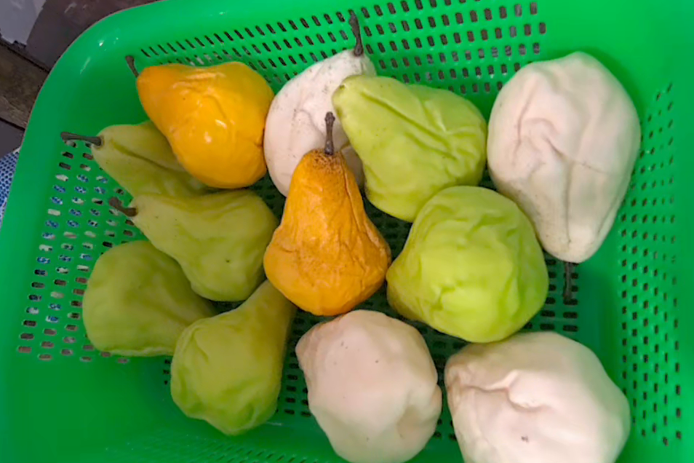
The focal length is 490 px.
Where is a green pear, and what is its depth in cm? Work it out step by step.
Pixel: (228, 357)
Edges: (176, 344), (282, 365)
Size in pixels = √((282 - 176)² + (365 - 344)²) = 108 px
Real size ≈ 5.7 cm
Depth = focal length · real size / size in pixels = 490 · 5.7 / 108 = 25.9 cm
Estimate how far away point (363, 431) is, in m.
0.226
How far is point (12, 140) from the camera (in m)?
0.467
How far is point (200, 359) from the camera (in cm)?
25.7
